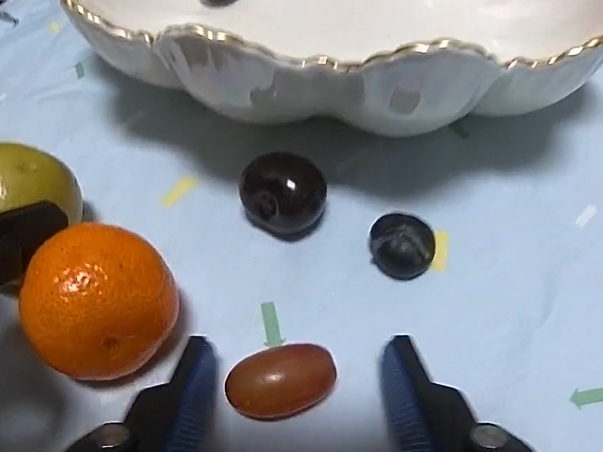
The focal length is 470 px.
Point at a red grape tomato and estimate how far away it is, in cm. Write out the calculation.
Location: (281, 379)
Edge pixels: (227, 400), (335, 364)
Apparent size = sqrt((335 - 227)**2 + (400 - 364)**2) = 114 px
True size ~ 2.9 cm
Depth = focal length * true size / apparent size = 470 * 2.9 / 114 = 12.0 cm
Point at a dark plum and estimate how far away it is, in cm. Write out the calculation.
Location: (282, 195)
Edge pixels: (242, 173), (323, 214)
Apparent size = sqrt((323 - 242)**2 + (214 - 173)**2) = 91 px
True size ~ 2.9 cm
Depth = focal length * true size / apparent size = 470 * 2.9 / 91 = 15.0 cm
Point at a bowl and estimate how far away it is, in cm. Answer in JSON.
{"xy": [367, 95], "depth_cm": 12.1}
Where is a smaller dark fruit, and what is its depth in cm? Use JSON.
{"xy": [401, 244], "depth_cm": 13.7}
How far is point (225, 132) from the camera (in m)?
0.182
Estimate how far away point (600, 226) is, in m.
0.147
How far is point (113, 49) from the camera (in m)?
0.143
